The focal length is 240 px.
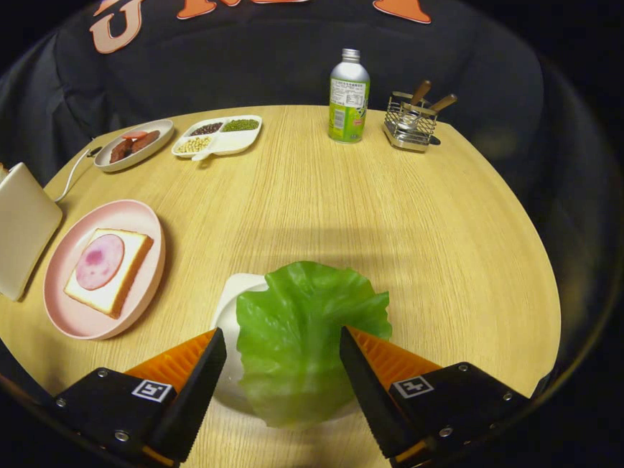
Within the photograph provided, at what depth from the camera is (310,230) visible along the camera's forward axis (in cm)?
25.4

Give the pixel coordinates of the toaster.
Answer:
(11, 230)

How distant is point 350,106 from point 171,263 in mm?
341

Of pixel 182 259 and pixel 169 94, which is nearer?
pixel 182 259

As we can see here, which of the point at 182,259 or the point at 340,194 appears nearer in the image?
the point at 182,259

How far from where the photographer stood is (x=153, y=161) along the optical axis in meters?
0.351

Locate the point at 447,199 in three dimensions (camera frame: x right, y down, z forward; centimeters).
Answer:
(19.7, -5.6, 29.7)

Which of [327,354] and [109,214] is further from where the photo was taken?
[109,214]

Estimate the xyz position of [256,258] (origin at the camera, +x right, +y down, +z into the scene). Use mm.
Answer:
(-55, 28, 229)

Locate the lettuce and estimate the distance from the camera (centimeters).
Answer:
[297,336], 13.8 centimeters

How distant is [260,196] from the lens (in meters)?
0.287

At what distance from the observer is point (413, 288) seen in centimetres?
21.1

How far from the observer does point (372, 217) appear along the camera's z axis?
0.269 metres

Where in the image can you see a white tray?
[229,330]

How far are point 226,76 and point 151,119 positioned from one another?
15.50 inches

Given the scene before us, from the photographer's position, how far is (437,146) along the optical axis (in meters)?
0.392

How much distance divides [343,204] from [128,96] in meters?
0.926

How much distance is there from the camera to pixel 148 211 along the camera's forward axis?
8.60 inches

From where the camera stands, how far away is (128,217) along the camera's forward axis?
0.235 metres

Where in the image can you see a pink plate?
[64,307]

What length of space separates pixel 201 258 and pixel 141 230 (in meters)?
0.092
